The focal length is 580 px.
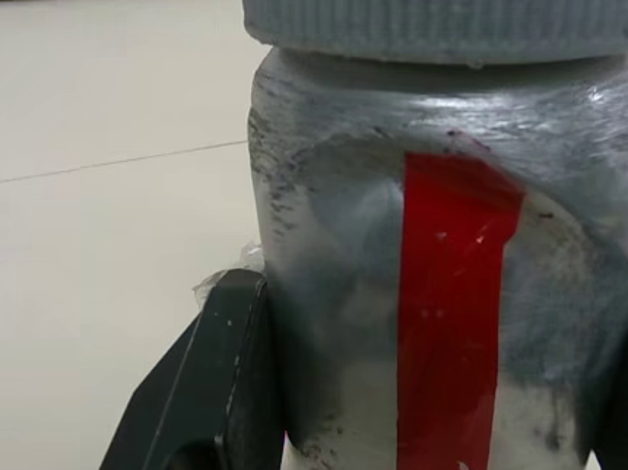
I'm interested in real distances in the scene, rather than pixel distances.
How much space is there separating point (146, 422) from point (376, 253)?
0.030m

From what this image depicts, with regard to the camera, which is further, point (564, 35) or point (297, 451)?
point (297, 451)

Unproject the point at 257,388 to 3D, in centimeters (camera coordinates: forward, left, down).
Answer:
(7.1, 0.7, 1.9)

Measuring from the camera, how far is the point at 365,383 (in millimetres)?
66

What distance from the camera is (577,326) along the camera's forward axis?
2.39 inches

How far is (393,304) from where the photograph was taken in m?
0.060

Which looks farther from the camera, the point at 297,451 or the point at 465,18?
the point at 297,451

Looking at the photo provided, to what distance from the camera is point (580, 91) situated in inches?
2.23

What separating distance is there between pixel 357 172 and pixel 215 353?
0.027 metres

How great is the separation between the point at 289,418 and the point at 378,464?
0.048 ft

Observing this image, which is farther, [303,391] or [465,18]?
[303,391]

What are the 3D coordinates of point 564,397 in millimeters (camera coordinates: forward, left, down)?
(64, -29, 19)

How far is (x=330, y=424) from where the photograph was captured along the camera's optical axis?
0.235 feet

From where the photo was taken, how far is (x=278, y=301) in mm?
73

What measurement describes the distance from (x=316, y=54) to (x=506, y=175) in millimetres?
24

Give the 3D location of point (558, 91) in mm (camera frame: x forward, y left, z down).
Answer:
(56, -25, -15)

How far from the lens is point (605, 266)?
59mm

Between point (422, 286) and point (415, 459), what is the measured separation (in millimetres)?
23

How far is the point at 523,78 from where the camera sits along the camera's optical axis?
0.056 meters

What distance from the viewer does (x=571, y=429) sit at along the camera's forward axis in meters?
0.068
